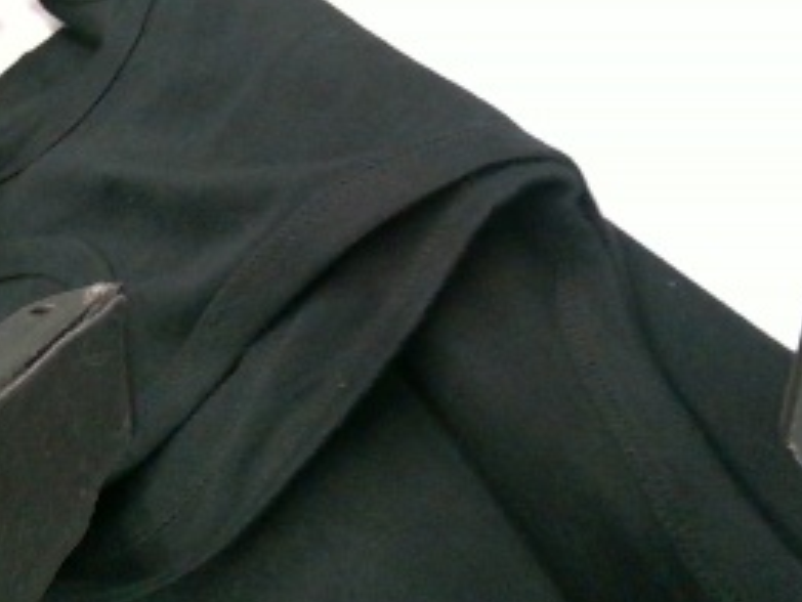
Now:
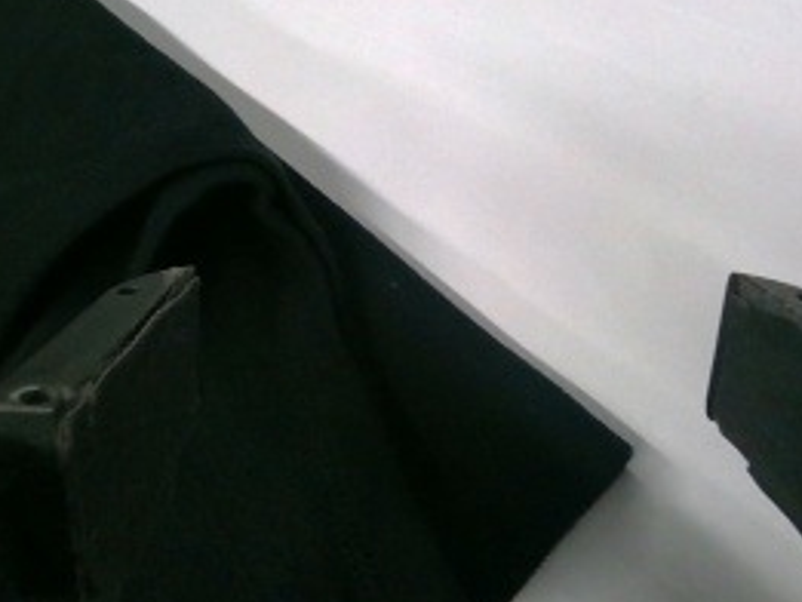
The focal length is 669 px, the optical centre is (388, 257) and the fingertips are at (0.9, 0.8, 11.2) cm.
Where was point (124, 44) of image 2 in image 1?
[380, 48]
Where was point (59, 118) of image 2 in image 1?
[313, 109]
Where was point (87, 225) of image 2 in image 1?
[387, 206]
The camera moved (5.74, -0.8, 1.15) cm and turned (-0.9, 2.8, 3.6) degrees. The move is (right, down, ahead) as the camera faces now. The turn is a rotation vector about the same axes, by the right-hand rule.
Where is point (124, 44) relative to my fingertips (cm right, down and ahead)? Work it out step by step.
Match in image 1: (380, 48)
Lens distortion: small
Without the rotation = (380, 48) rotated by (0.9, -2.8, -3.6) degrees = (334, 38)
Shift in x = 334 - 124 = 210 px
Pixels from centre = 334 - 388 = -54 px
Depth = (focal length * move right - pixels from centre * move ahead) / shift = (669 * 5.74 - (-54) * 1.15) / 210 = (3840.06 - (-62.1)) / 210 = 3902.16 / 210 = 18.6 cm
Right of the camera = (x - centre x) * depth / focal length = (124 - 388) * 18.6 / 669 = -7.3 cm
Down from the camera = (y - centre y) * depth / focal length = (44 - 257) * 18.6 / 669 = -5.9 cm
Offset = (right, down, depth) - fingertips = (-7.3, -5.9, 18.6) - (0.9, 0.8, 11.2) = (-8.2, -6.7, 7.4) cm
Between the fingers? no
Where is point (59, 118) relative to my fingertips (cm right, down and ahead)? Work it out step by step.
Match in image 1: (313, 109)
Lens distortion: small
Without the rotation = (313, 109) rotated by (0.9, -2.8, -3.6) degrees = (270, 103)
Shift in x = 270 - 59 = 211 px
Pixels from centre = 270 - 388 = -118 px
Depth = (focal length * move right - pixels from centre * move ahead) / shift = (669 * 5.74 - (-118) * 1.15) / 211 = (3840.06 - (-135.7)) / 211 = 3975.76 / 211 = 18.8 cm
Right of the camera = (x - centre x) * depth / focal length = (59 - 388) * 18.8 / 669 = -9.2 cm
Down from the camera = (y - centre y) * depth / focal length = (118 - 257) * 18.8 / 669 = -3.9 cm
Offset = (right, down, depth) - fingertips = (-9.2, -3.9, 18.8) - (0.9, 0.8, 11.2) = (-10.1, -4.7, 7.6) cm
Between the fingers? no
